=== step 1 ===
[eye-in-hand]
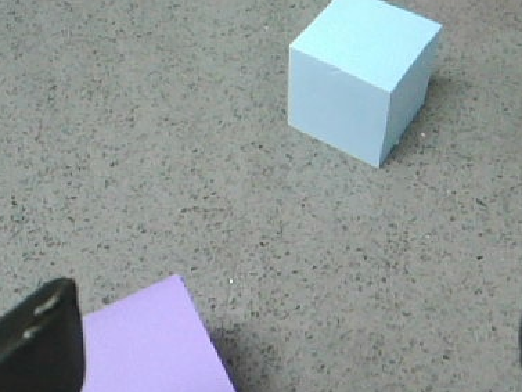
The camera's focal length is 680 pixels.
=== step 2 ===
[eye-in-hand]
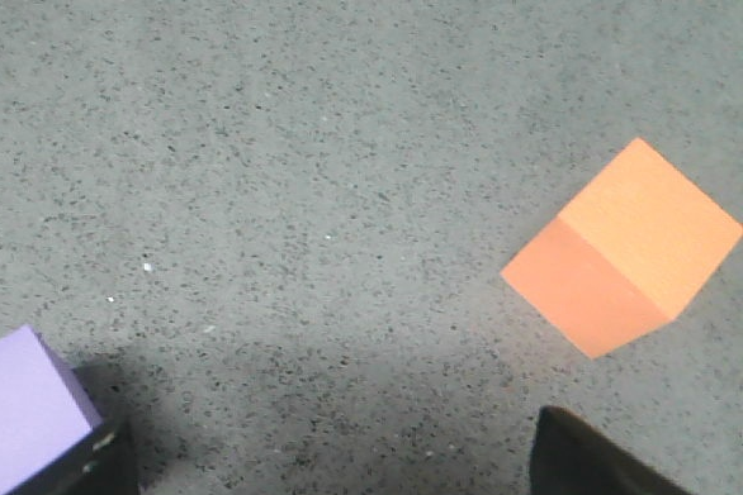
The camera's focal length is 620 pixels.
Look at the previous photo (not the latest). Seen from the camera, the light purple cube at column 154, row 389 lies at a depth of 236 mm.
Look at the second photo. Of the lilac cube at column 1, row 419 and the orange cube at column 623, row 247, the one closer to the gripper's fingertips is the lilac cube.
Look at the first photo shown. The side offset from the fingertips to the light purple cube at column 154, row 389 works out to 54 mm left.
